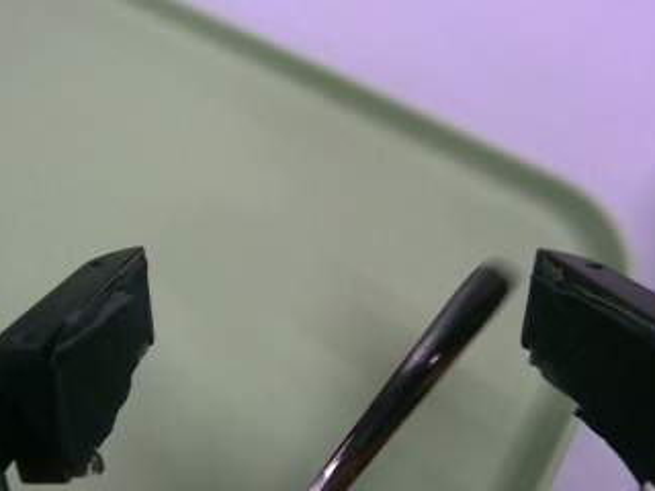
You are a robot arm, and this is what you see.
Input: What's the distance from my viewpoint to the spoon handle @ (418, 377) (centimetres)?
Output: 14.7 cm
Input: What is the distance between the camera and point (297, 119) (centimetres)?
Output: 18.8 cm
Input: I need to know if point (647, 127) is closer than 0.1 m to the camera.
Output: nope
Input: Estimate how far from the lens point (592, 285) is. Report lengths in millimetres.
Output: 80 mm
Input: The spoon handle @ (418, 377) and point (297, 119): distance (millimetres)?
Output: 113 mm
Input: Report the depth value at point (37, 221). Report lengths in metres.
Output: 0.175 m
